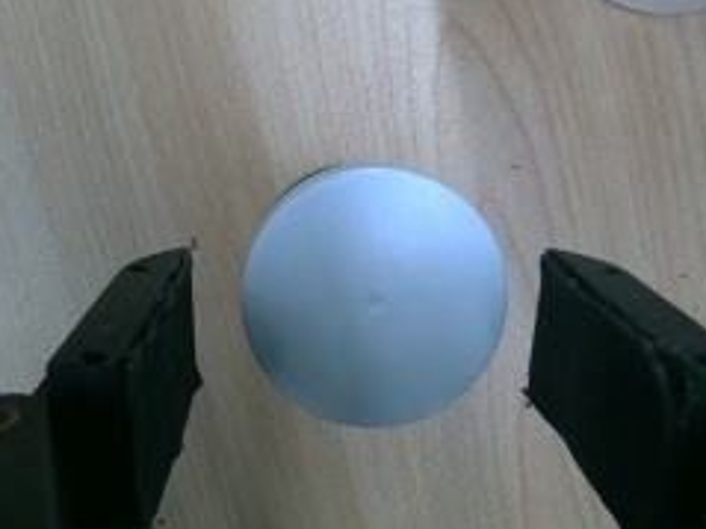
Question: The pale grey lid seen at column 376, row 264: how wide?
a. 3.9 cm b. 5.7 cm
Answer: a

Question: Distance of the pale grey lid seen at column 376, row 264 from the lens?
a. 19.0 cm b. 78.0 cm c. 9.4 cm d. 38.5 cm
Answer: c

